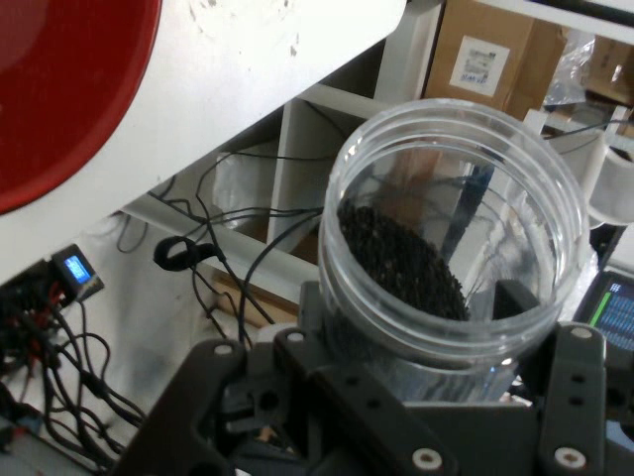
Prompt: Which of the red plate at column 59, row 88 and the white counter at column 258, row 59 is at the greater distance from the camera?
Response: white counter

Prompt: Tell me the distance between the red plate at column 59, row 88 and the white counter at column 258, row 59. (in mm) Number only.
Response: 229

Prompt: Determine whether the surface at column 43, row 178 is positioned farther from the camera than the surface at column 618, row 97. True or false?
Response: False

